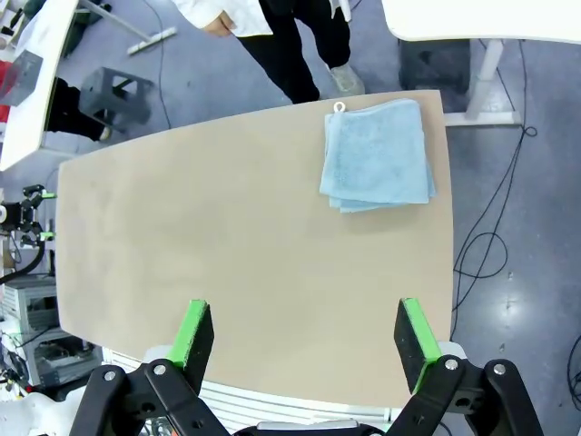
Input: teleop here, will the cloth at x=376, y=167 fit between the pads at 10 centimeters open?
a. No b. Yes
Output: a
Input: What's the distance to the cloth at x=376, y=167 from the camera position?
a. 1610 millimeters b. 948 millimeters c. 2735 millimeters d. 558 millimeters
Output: d
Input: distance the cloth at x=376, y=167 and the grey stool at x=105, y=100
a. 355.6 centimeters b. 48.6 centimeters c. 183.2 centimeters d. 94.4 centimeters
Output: c
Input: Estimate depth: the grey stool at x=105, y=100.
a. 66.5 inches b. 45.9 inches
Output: a
